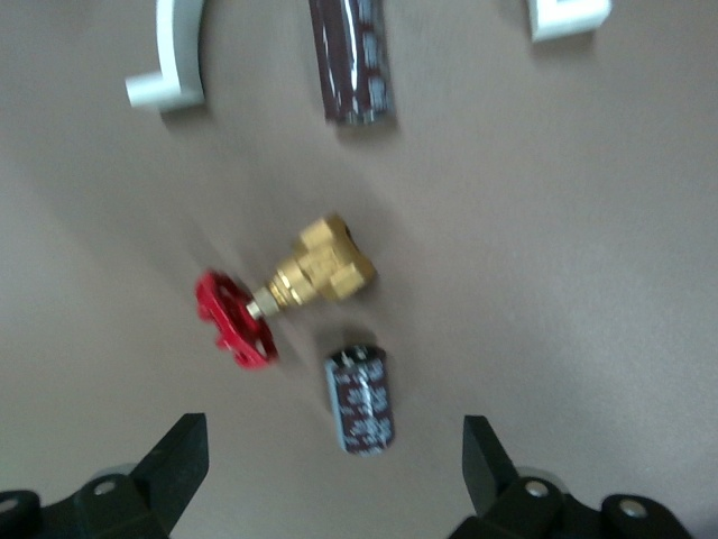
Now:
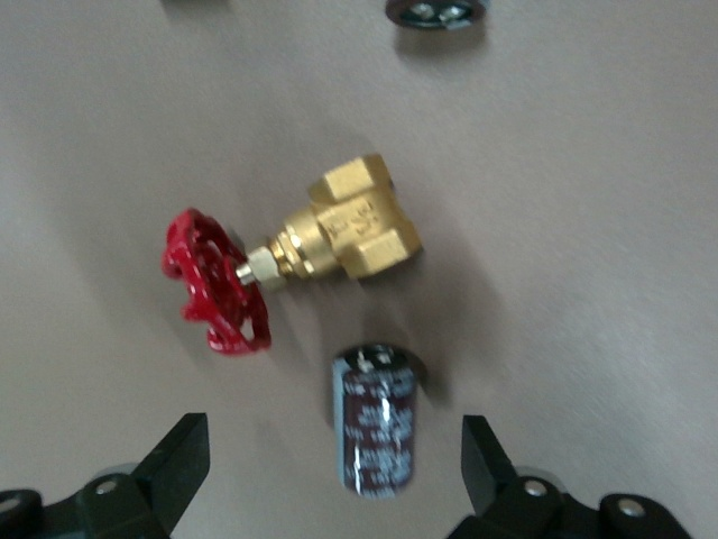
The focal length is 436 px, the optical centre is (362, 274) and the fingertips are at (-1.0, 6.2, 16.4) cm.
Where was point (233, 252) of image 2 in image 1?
[243, 294]
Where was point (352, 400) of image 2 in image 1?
[342, 387]
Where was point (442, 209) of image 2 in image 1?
[387, 243]
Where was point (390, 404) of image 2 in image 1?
[369, 386]
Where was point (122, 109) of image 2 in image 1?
[141, 197]
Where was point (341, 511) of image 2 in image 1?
[343, 469]
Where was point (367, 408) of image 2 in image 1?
[353, 391]
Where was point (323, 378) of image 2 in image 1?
[318, 375]
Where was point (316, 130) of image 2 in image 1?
[289, 200]
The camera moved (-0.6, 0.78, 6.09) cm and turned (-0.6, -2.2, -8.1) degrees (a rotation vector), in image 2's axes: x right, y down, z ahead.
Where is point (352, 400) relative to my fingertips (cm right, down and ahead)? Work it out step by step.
Same point in image 1: (342, 387)
Lens distortion: small
With the camera's turn undone = (342, 387) rotated by (0.6, 2.2, 8.1) degrees = (343, 379)
Parallax in y = 379 - 400 = -21 px
Pixels from centre = 379 - 274 = 105 px
Depth = (focal length * move down - pixels from centre * move ahead) / parallax = (436 * 0.78 - 105 * 6.09) / (-21) = (340.08 - 639.45) / (-21) = -299.37 / (-21) = 14.3 cm
Right of the camera = (x - centre x) * depth / focal length = (352 - 362) * 14.3 / 436 = -0.3 cm
Down from the camera = (y - centre y) * depth / focal length = (400 - 274) * 14.3 / 436 = 4.1 cm
From the fingertips = (right, down, depth) - fingertips = (-0.3, 4.1, 14.3) - (-1.0, 6.2, 16.4) = (0.7, -2.1, -2.1) cm
Between the fingers? no
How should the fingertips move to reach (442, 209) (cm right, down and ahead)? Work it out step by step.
Same point in image 1: (387, 243)
Lens distortion: small
With the camera's turn undone = (387, 243) rotated by (0.6, 2.2, 8.1) degrees = (408, 243)
Parallax in x = 408 - 442 = -34 px
Pixels from centre = 408 - 362 = 46 px
Depth = (focal length * move right - pixels from centre * move ahead) / parallax = (436 * (-0.6) - 46 * 6.09) / (-34) = (-261.6 - 280.14) / (-34) = -541.74 / (-34) = 15.9 cm
Right of the camera = (x - centre x) * depth / focal length = (442 - 362) * 15.9 / 436 = 2.9 cm
Down from the camera = (y - centre y) * depth / focal length = (209 - 274) * 15.9 / 436 = -2.4 cm
From the fingertips = (right, down, depth) - fingertips = (2.9, -2.4, 15.9) - (-1.0, 6.2, 16.4) = (3.9, -8.6, -0.5) cm
Between the fingers? no
